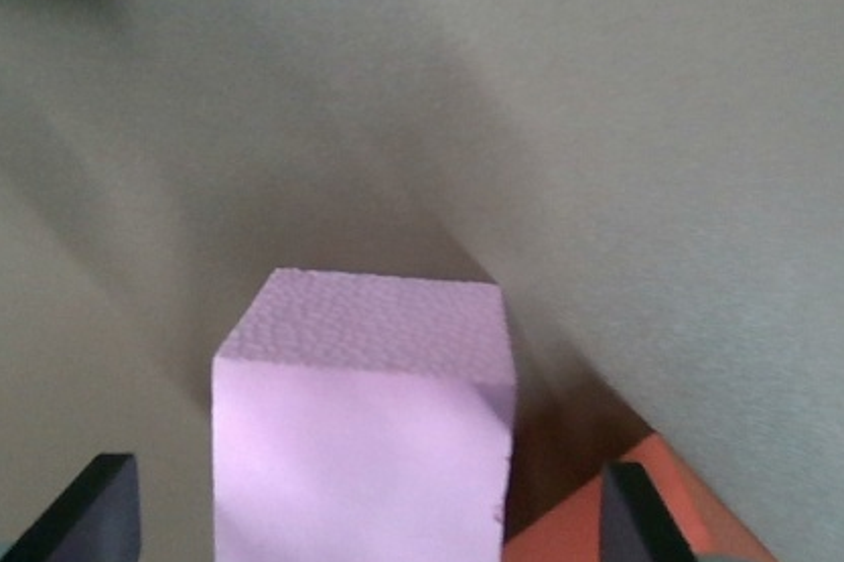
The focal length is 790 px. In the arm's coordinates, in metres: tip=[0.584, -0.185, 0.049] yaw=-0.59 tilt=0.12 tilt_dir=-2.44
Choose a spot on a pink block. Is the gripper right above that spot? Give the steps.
Pink block: pixel (362, 416)
Spot straight below the gripper: (370, 500)
Gap right in the picture ≈ -0.001 m
Gap up in the picture ≈ 0.022 m
Picture right, in the arm's axes = (cos(yaw), sin(yaw)) = (cos(-0.59), sin(-0.59)) = (0.831, -0.556)
Picture up, in the arm's axes = (-sin(yaw), cos(yaw)) = (0.556, 0.831)
Move = gap right * picture right + gap up * picture up = -0.001 * (0.831, -0.556) + 0.022 * (0.556, 0.831) = (0.011, 0.019) m
Target = tip + move = (0.584, -0.185) + (0.011, 0.019) = (0.595, -0.166) m
Length of the move = sqrt(0.011^2 + 0.019^2) = 0.022 m
Lined up (within 0.02 m)? 0.022 >= 0.02, so no
